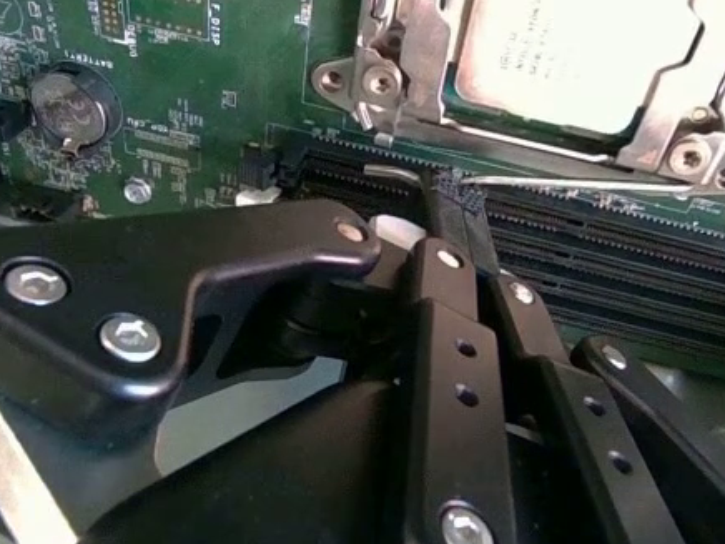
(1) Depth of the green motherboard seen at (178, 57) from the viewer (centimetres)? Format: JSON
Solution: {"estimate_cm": 15.9}
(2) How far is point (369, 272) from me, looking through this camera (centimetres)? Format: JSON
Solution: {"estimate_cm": 11.3}
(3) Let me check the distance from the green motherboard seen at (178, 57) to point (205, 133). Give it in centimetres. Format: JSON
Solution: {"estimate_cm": 2.1}
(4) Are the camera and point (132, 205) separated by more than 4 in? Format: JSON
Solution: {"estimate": true}
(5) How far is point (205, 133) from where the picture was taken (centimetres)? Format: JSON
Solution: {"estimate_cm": 17.2}
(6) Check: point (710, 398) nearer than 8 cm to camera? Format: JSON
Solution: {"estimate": false}
